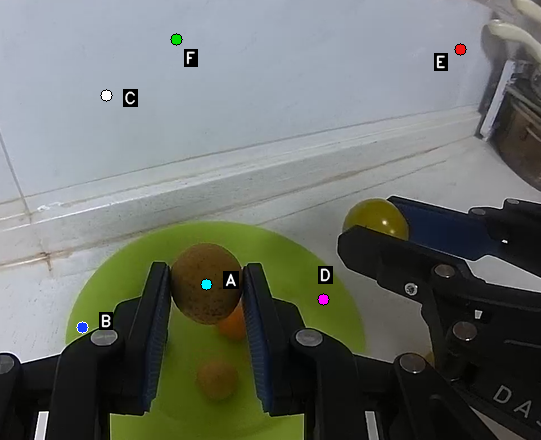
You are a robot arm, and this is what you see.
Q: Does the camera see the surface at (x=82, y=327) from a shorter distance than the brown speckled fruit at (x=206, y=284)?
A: no
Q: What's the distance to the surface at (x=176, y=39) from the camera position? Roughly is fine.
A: ~22 centimetres
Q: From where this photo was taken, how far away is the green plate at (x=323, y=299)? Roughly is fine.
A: ~27 centimetres
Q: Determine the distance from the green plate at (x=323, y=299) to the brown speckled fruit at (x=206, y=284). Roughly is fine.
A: ~19 centimetres
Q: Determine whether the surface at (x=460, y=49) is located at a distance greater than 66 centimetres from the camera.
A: no
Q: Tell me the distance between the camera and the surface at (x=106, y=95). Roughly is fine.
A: ~22 centimetres
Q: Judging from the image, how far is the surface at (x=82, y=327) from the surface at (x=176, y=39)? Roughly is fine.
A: ~22 centimetres
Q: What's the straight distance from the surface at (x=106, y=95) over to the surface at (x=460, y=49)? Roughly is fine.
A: ~47 centimetres
